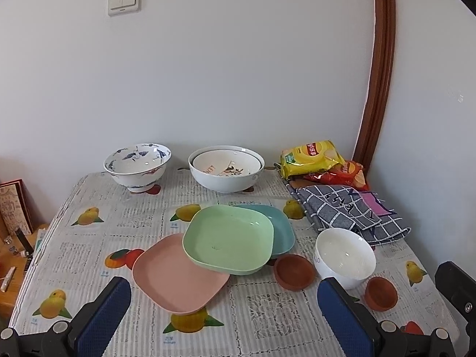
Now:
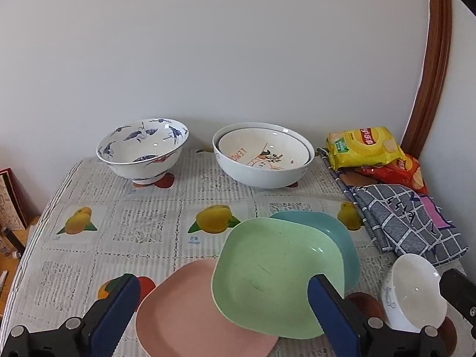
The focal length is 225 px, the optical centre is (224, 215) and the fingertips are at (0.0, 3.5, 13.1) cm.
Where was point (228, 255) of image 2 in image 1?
[194, 229]
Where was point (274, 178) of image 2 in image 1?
[233, 184]
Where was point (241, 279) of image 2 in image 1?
[203, 243]
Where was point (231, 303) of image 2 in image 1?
[197, 256]
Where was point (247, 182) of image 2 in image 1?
[213, 188]
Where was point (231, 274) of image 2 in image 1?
[196, 240]
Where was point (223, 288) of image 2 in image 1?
[191, 245]
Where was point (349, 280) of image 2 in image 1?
[284, 246]
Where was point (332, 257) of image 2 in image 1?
[265, 227]
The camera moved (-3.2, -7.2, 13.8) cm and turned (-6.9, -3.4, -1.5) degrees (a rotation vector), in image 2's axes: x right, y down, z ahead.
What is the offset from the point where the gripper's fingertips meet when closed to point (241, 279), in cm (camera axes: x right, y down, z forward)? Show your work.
Match in image 1: (203, 243)
Lens distortion: small
With the camera's turn undone = (203, 243) rotated by (6.9, 3.4, 1.5) degrees = (216, 215)
Shift in y = 215 − 279 = -64 px
Pixels from centre = 215 − 215 = 0 px
Depth = (focal length × move down − pixels from centre × move ahead) / shift = (225 × (-7.2) − 0 × 13.8) / (-64) = (-1620 − 0) / (-64) = -1620 / (-64) = 25.3 cm
Right of the camera ≈ 1.9 cm
Down from the camera ≈ 7.4 cm
Offset = (right, down, depth) − fingertips = (1.9, 7.4, 25.3) − (0.0, 3.5, 13.1) = (1.9, 3.9, 12.2) cm
Between the fingers? no
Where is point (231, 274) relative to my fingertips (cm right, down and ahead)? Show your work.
Match in image 1: (196, 240)
Lens distortion: small
With the camera's turn undone = (196, 240) rotated by (6.9, 3.4, 1.5) degrees = (209, 212)
Shift in y = 212 − 274 = -62 px
Pixels from centre = 212 − 215 = -3 px
Depth = (focal length × move down − pixels from centre × move ahead) / shift = (225 × (-7.2) − (-3) × 13.8) / (-62) = (-1620 − (-41.4)) / (-62) = -1578.6 / (-62) = 25.5 cm
Right of the camera = (x − centre x) × depth / focal length = (231 − 224) × 25.5 / 225 = 0.8 cm
Down from the camera = (y − centre y) × depth / focal length = (274 − 215) × 25.5 / 225 = 6.7 cm
Offset = (right, down, depth) − fingertips = (0.8, 6.7, 25.5) − (0.0, 3.5, 13.1) = (0.8, 3.2, 12.4) cm
Between the fingers? no
